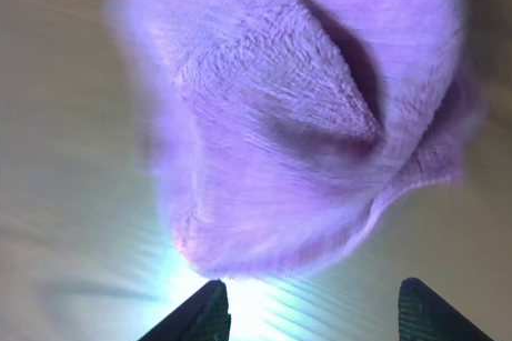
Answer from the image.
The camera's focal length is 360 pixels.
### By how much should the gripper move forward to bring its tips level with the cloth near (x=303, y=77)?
0.145 m more.

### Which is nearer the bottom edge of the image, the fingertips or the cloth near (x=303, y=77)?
The fingertips are closer to the bottom edge than the cloth near (x=303, y=77).

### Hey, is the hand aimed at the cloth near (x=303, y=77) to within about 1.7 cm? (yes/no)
no

